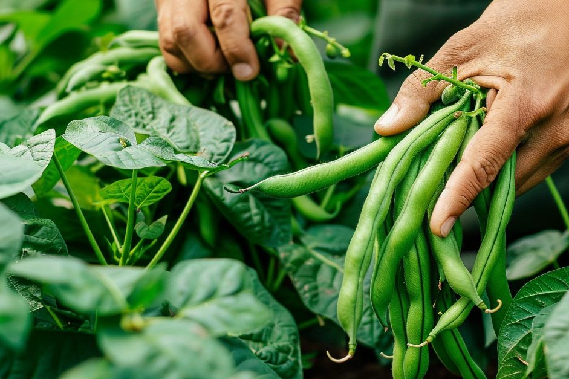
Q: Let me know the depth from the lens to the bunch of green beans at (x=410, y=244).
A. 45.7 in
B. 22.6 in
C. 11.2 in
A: B
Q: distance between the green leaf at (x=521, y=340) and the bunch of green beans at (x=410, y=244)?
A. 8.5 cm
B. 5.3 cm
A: A
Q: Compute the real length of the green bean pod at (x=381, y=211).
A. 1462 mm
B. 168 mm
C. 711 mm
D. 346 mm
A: B
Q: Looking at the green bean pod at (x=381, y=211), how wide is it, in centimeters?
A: 1.4 cm
